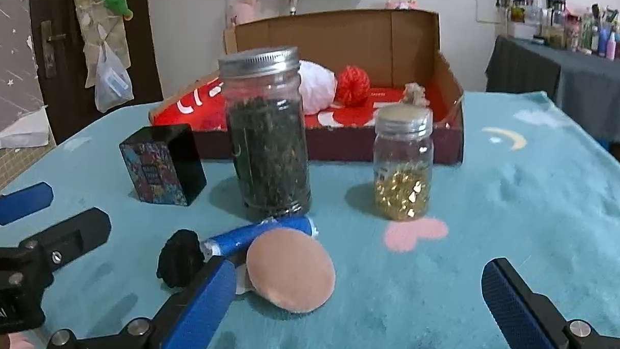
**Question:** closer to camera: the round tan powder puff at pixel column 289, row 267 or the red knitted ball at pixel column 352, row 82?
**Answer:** The round tan powder puff.

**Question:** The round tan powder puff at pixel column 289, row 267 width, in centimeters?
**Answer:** 5.4 cm.

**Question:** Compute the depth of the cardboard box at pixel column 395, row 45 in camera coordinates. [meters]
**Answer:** 0.490 m.

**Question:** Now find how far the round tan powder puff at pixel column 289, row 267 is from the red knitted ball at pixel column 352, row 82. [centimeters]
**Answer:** 32.6 cm.

